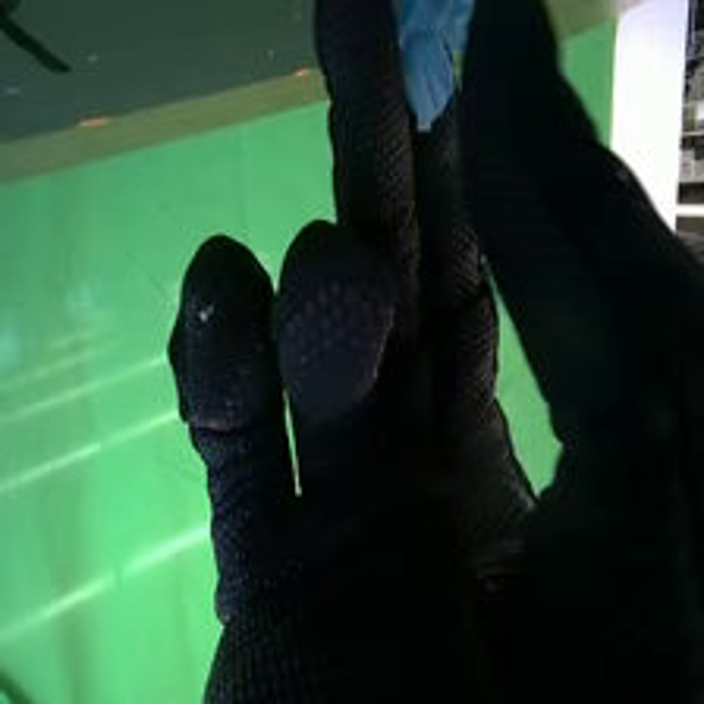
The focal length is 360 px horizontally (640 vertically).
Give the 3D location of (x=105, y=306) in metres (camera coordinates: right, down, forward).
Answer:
(-0.512, -0.049, 0.720)

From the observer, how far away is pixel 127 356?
0.747 m

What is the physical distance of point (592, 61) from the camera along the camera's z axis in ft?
3.242

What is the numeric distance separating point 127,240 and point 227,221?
197mm

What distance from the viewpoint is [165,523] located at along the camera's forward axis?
815 millimetres

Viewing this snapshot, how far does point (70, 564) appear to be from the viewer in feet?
2.487

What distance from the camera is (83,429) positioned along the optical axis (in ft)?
2.417

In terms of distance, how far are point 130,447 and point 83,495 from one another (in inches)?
4.17

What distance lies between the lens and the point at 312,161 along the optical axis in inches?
32.32

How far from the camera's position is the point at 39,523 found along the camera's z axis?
2.395ft

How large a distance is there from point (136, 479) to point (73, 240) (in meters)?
0.305

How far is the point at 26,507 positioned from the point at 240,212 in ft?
1.803

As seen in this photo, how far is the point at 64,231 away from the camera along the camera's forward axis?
2.232ft

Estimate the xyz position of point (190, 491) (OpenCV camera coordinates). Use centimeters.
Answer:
(-38.7, 18.8, 82.7)

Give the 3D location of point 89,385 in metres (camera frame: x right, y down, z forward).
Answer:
(-0.552, 0.042, 0.731)

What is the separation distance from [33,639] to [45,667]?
4.5 centimetres

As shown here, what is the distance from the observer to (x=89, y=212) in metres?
0.690

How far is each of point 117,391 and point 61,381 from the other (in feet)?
0.324
